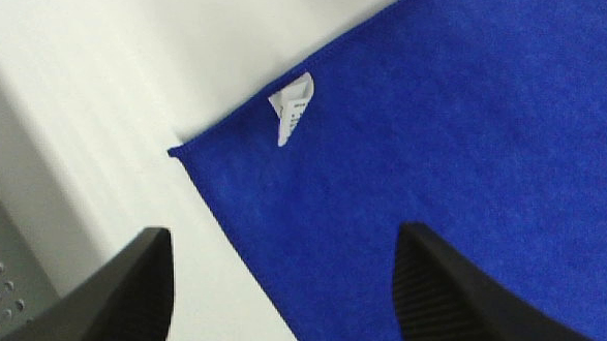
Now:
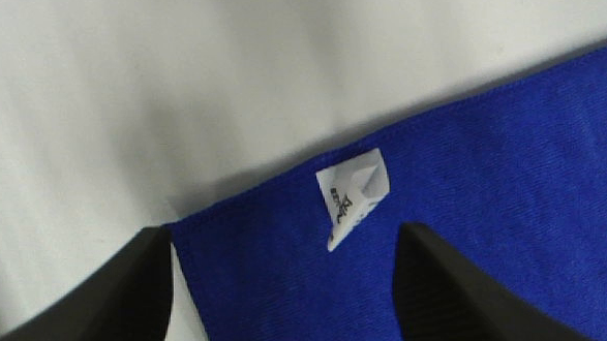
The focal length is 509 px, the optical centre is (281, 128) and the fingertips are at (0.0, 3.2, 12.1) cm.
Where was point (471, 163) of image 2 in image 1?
[380, 70]
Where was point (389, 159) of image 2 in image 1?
[317, 78]
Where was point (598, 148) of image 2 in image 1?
[479, 38]
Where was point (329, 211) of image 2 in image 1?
[281, 121]
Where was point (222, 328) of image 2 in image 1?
[229, 220]
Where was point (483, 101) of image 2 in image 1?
[377, 22]
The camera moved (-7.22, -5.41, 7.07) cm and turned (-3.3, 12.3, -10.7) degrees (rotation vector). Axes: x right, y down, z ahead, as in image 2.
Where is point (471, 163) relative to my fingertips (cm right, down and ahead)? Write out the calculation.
Match in image 1: (380, 70)
Lens distortion: small
With the camera's turn undone = (380, 70) rotated by (3.3, -12.3, 10.7) degrees = (282, 51)
Disparity in x = 282 - 471 = -189 px
Pixels from centre = 282 - 281 = 1 px
Depth = (focal length × move right - pixels from centre × move ahead) / disparity = (509 × (-7.22) - 1 × 7.07) / (-189) = (-3674.98 - 7.07) / (-189) = -3682.05 / (-189) = 19.5 cm
Right of the camera = (x - centre x) × depth / focal length = (471 - 281) × 19.5 / 509 = 7.3 cm
Down from the camera = (y - centre y) × depth / focal length = (163 - 128) × 19.5 / 509 = 1.3 cm
Offset = (right, down, depth) - fingertips = (7.3, 1.3, 19.5) - (0.0, 3.2, 12.1) = (7.3, -1.9, 7.4) cm
Would the fingertips close on that exact spot? no
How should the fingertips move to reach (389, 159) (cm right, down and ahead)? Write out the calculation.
Match in image 1: (317, 78)
Lens distortion: small
With the camera's turn undone = (317, 78) rotated by (3.3, -12.3, 10.7) degrees = (219, 45)
Disparity in x = 219 - 389 = -170 px
Pixels from centre = 219 - 281 = -62 px
Depth = (focal length × move right - pixels from centre × move ahead) / disparity = (509 × (-7.22) - (-62) × 7.07) / (-170) = (-3674.98 - (-438.34)) / (-170) = -3236.64 / (-170) = 19.0 cm
Right of the camera = (x - centre x) × depth / focal length = (389 - 281) × 19.0 / 509 = 4.0 cm
Down from the camera = (y - centre y) × depth / focal length = (159 - 128) × 19.0 / 509 = 1.2 cm
Offset = (right, down, depth) - fingertips = (4.0, 1.2, 19.0) - (0.0, 3.2, 12.1) = (4.0, -2.0, 6.9) cm
Would the fingertips close on that exact spot? no
